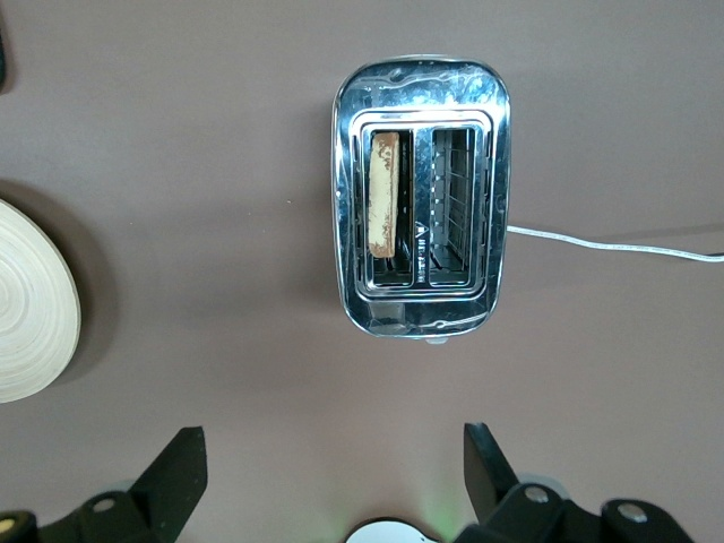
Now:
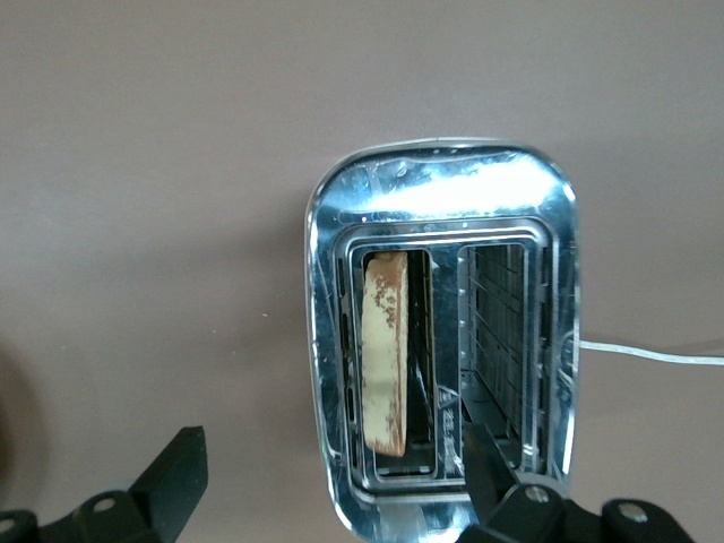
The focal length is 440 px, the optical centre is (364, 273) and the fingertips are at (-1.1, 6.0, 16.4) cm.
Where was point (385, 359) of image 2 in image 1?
[383, 188]
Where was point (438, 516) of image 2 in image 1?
[412, 313]
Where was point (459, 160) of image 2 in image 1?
[435, 69]
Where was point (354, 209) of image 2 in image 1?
[366, 100]
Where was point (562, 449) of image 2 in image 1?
[495, 270]
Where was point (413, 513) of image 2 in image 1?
[397, 308]
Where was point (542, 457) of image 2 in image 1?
[482, 276]
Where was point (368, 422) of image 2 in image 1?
[371, 229]
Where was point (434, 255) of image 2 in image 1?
[417, 133]
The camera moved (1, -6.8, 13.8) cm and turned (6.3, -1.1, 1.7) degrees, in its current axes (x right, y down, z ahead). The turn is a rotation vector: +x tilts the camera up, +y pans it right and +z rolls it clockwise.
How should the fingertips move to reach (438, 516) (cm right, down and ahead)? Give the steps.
Same point in image 1: (412, 313)
Lens distortion: small
With the camera's turn undone = (412, 313) rotated by (-6.3, 1.1, -1.7) degrees = (423, 361)
Shift in y = 361 − 516 = -155 px
Pixels from centre = 361 − 273 = 88 px
Depth = (focal length × move down − pixels from centre × move ahead) ÷ shift = (440 × (-6.8) − 88 × 13.8) ÷ (-155) = (-2992 − 1214.4) ÷ (-155) = -4206.4 ÷ (-155) = 27.1 cm
Right of the camera ≈ 4.6 cm
Down from the camera ≈ 15.2 cm
From the fingertips = (right, down, depth) − fingertips = (4.6, 15.2, 27.1) − (-1.1, 6.0, 16.4) = (5.7, 9.2, 10.7) cm
If I closed now, would that point be between the fingertips? no
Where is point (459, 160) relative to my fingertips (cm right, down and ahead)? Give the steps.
Same point in image 1: (435, 69)
Lens distortion: small, but the point shifts too little to triangulate reliably
Depth ≈ 22.8 cm
Right of the camera = (x − centre x) × depth ÷ focal length = (459 − 364) × 22.8 ÷ 440 = 4.9 cm
Down from the camera = (y − centre y) × depth ÷ focal length = (160 − 273) × 22.8 ÷ 440 = -5.9 cm
From the fingertips = (right, down, depth) − fingertips = (4.9, -5.9, 22.8) − (-1.1, 6.0, 16.4) = (6.0, -11.9, 6.4) cm
If I closed now, would that point be between the fingertips? no
